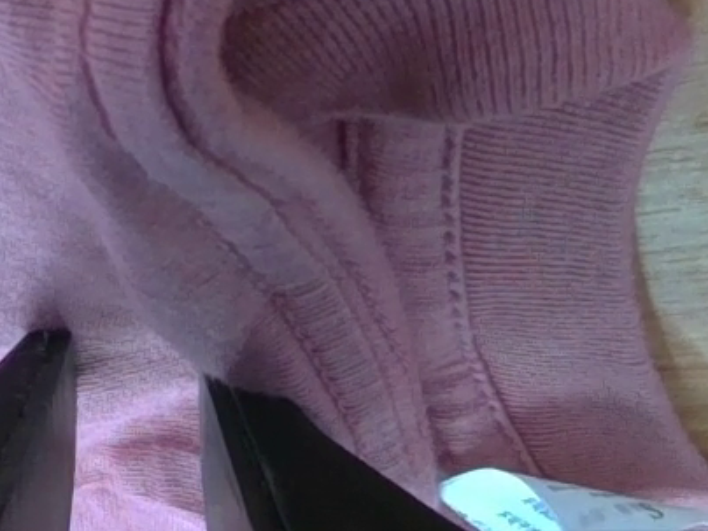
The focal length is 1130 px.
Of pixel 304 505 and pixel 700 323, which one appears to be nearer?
pixel 304 505

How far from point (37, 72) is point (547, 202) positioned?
0.164 ft

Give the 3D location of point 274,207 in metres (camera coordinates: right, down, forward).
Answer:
(-0.008, -0.006, 0.108)

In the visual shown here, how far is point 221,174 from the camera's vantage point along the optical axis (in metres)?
0.103

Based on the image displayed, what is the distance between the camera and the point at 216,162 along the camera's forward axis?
103mm

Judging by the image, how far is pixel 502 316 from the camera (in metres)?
0.127

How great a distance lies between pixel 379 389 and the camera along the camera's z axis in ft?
0.419

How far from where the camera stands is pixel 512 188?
11.2 centimetres

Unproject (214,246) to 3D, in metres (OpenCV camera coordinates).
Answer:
(-0.014, -0.002, 0.114)

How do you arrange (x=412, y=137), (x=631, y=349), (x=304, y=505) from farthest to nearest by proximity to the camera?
(x=631, y=349), (x=412, y=137), (x=304, y=505)

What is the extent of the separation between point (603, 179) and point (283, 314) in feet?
0.114

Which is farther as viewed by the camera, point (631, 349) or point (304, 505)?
point (631, 349)

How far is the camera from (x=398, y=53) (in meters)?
0.100

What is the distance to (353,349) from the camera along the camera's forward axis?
12.3cm

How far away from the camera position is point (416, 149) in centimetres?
11.0

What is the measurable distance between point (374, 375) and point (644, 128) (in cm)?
4.0

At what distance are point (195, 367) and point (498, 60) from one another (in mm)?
51

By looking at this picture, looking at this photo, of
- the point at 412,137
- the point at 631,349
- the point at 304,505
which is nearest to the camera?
the point at 304,505

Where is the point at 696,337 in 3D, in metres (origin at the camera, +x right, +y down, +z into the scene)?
(0.036, 0.007, 0.130)

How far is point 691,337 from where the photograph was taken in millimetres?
130

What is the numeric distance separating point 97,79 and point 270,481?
37 mm

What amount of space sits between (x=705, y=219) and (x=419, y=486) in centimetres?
4.8
